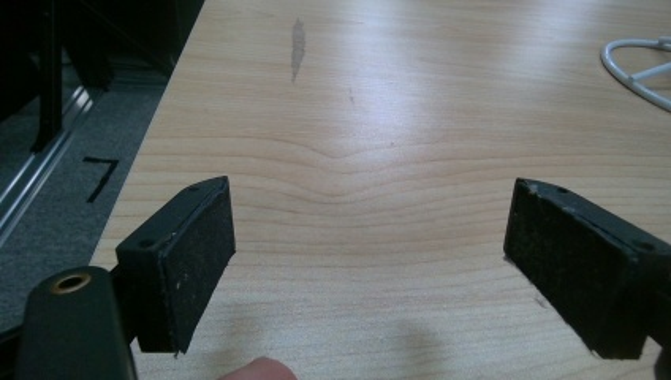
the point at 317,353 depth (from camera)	110 mm
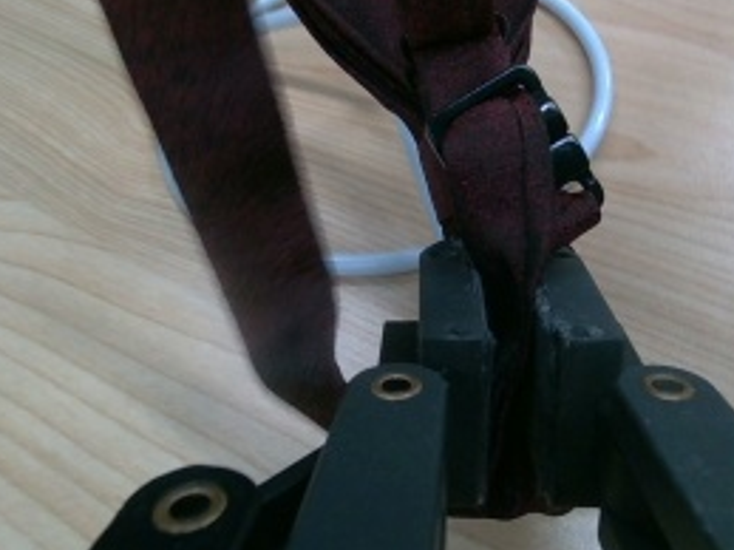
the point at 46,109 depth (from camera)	212 mm
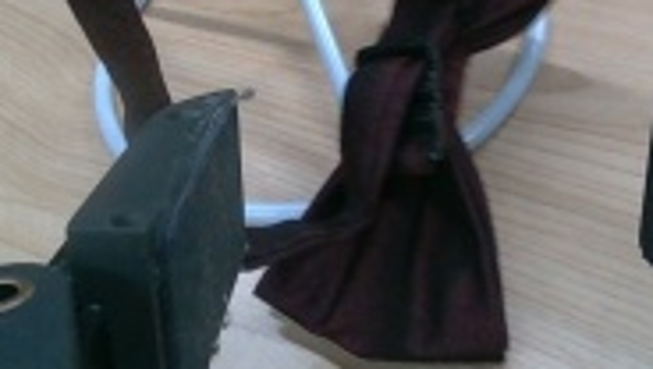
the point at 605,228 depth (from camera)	174 mm
